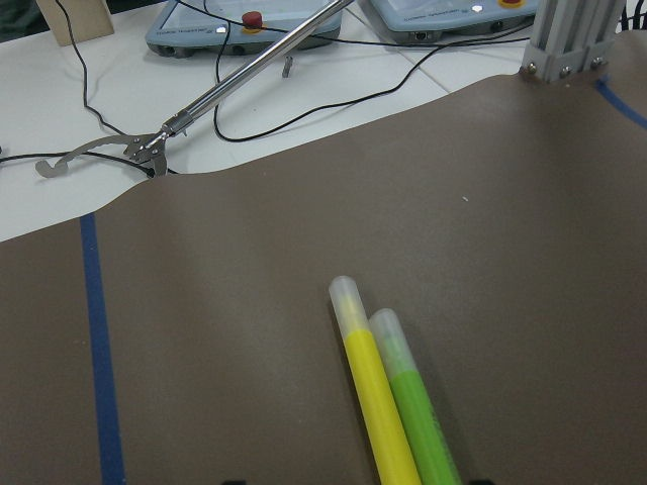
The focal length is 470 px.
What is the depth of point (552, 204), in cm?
30.2
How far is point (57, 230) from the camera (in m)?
0.325
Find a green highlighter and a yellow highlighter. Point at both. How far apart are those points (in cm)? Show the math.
Green highlighter: at (437, 469), depth ≈ 19.7 cm
Yellow highlighter: at (391, 452), depth ≈ 20.0 cm
Gap in the image plane ≈ 2.0 cm
Depth gap = 20.0 − 19.7 = 0.3 cm
Distance = √(gap in the image plane² + depth gap²) = √(2.0² + 0.3²) = 2.0 cm
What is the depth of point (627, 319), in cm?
24.3
